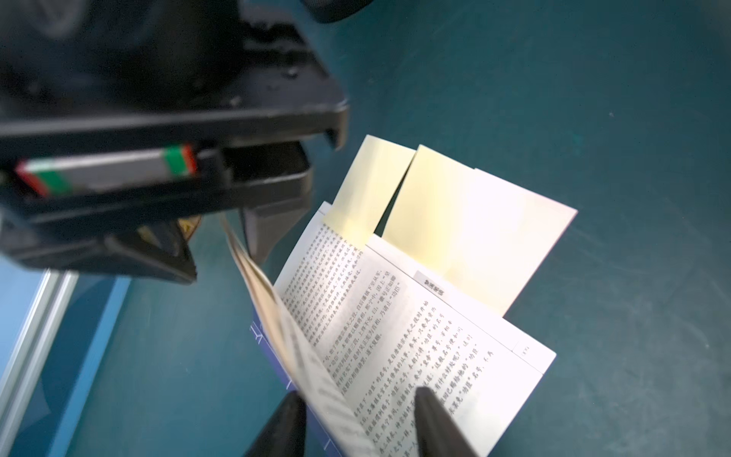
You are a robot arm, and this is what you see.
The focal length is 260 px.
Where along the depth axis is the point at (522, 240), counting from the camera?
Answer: 14.1 cm.
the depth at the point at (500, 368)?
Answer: 13.2 cm.
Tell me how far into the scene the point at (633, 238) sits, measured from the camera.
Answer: 11.8 cm.
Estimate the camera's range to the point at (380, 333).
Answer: 16.9 cm.
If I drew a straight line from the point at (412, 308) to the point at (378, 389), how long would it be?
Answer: 5.2 cm.
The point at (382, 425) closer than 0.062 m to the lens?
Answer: No.
